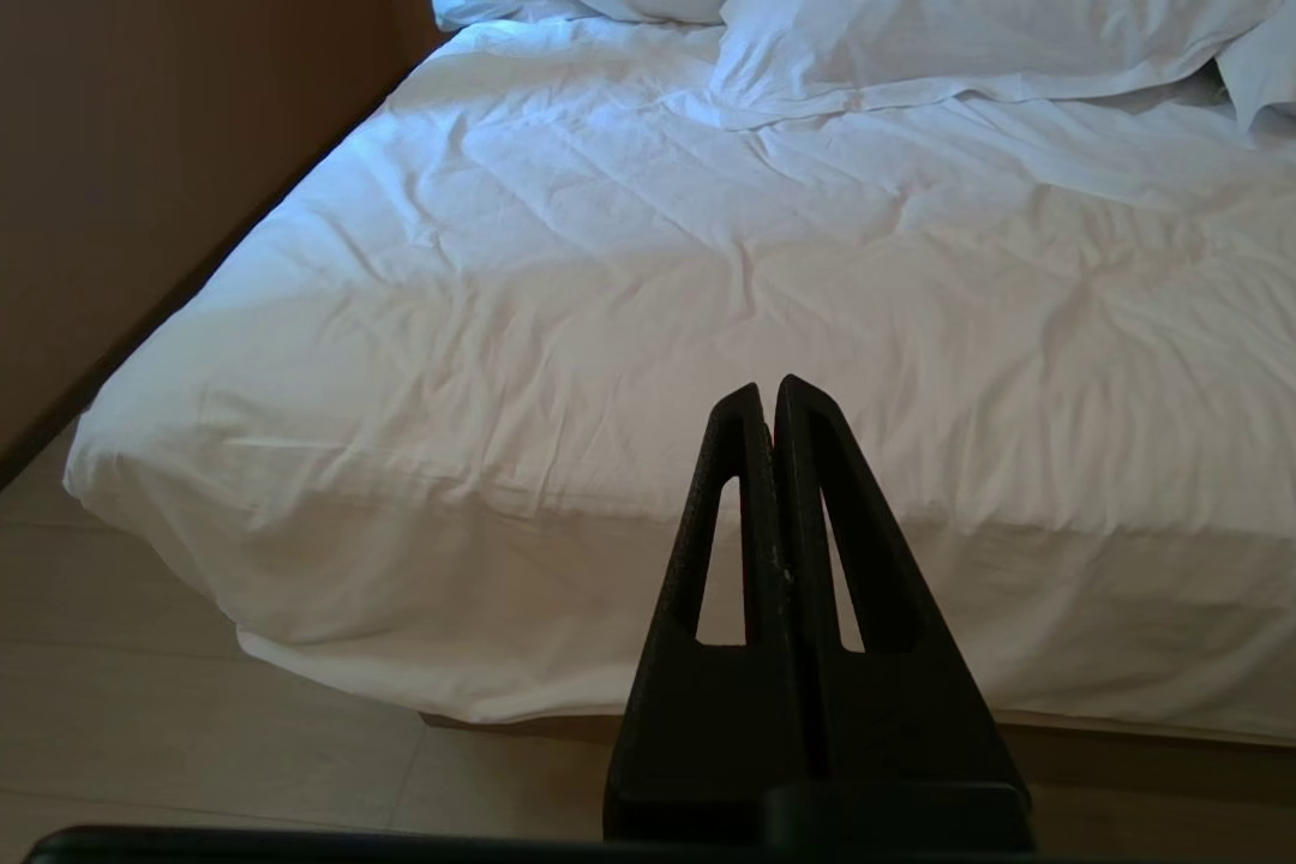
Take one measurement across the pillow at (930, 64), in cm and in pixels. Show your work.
Real span ~ 61.6 cm
Opposite edges: (718, 64), (1204, 64)
Span in the image = 1204 - 718 = 486 px
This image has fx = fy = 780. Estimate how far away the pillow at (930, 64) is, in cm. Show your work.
Distance from the camera = focal length * real span / span in the image = 780 * 61.6 / 486 = 98.9 cm
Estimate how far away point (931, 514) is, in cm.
55.0
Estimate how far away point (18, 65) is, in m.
1.465
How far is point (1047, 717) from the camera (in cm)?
65.9
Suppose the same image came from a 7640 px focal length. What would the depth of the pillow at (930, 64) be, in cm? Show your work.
Distance from the camera = focal length * real span / span in the image = 7640 * 61.6 / 486 = 968.4 cm
